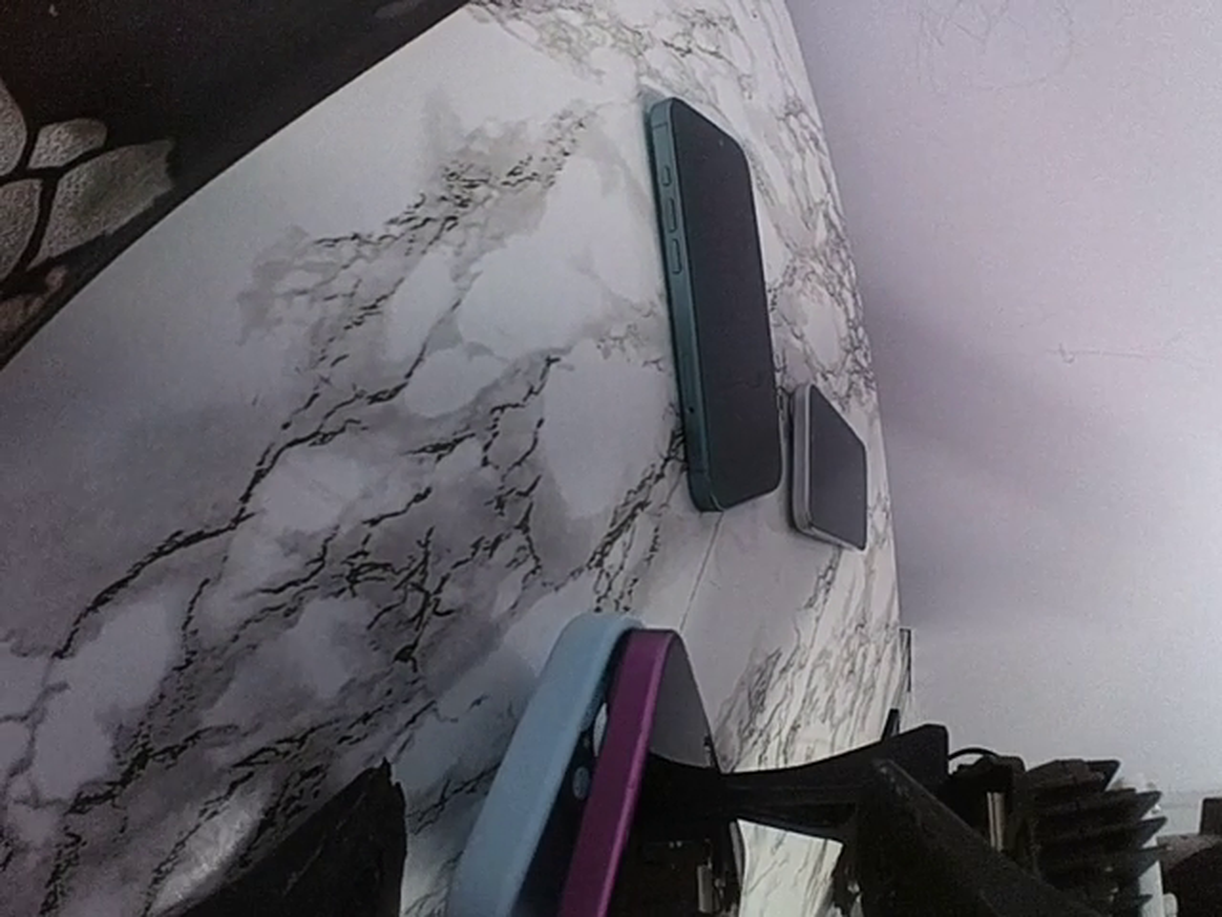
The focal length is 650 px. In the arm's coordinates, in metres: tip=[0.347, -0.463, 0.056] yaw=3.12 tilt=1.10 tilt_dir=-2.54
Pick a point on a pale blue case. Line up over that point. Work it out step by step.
Pale blue case: at (510, 822)
Going straight down, the gripper lands at: (604, 801)
Error right in the image ≈ -0.016 m
Error up in the image ≈ 0.001 m
Image right, in the arm's axes = (cos(yaw), sin(yaw)) = (cos(3.12), sin(3.12)) = (-1.000, 0.022)
Image up, in the arm's axes = (-sin(yaw), cos(yaw)) = (-0.022, -1.000)
Move = error right × image right + error up × image up = -0.016 × (-1.000, 0.022) + 0.001 × (-0.022, -1.000) = (0.016, -0.001) m
New position = tip + move = (0.347, -0.463) + (0.016, -0.001) = (0.363, -0.464) m
Length of the move = √(0.016² + (-0.001)²) = 0.016 m
Lined up already (within 0.02 m)? 0.016 < 0.02, so yes
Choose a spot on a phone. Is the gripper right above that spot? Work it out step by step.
Phone: at (701, 172)
Going straight down, the gripper lands at: (604, 801)
Error right in the image ≈ 0.100 m
Error up in the image ≈ 0.172 m
Image right, in the arm's axes = (cos(yaw), sin(yaw)) = (cos(3.12), sin(3.12)) = (-1.000, 0.022)
Image up, in the arm's axes = (-sin(yaw), cos(yaw)) = (-0.022, -1.000)
Move = error right × image right + error up × image up = 0.100 × (-1.000, 0.022) + 0.172 × (-0.022, -1.000) = (-0.104, -0.170) m
New position = tip + move = (0.347, -0.463) + (-0.104, -0.170) = (0.243, -0.633) m
Length of the move = √((-0.104)² + (-0.170)²) = 0.199 m
Lined up (within 0.02 m)? 0.199 ≥ 0.02, so no
